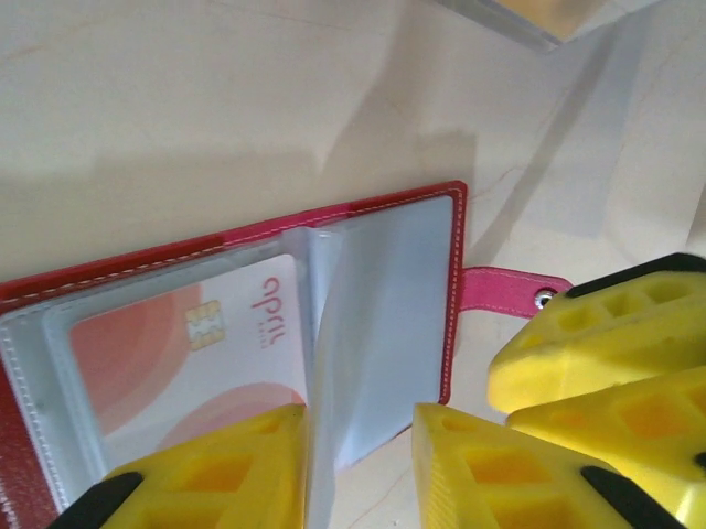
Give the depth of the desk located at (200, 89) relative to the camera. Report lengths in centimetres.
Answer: That's 9.6 centimeters.
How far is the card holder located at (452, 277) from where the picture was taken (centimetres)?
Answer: 17.3 centimeters or so.
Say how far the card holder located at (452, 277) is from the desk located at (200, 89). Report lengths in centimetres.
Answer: They're about 11.6 centimeters apart.
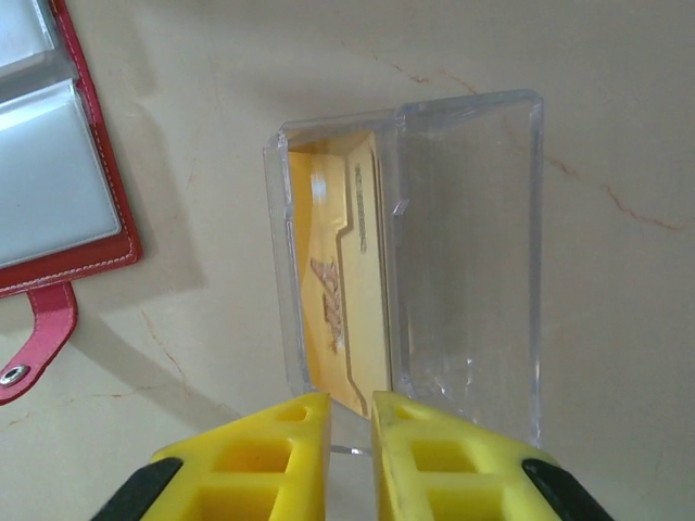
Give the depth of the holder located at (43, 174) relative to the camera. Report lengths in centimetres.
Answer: That's 16.9 centimeters.
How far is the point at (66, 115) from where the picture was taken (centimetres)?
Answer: 16.6 centimeters or so.
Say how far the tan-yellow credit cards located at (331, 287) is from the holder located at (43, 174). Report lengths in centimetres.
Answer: They're about 12.7 centimeters apart.
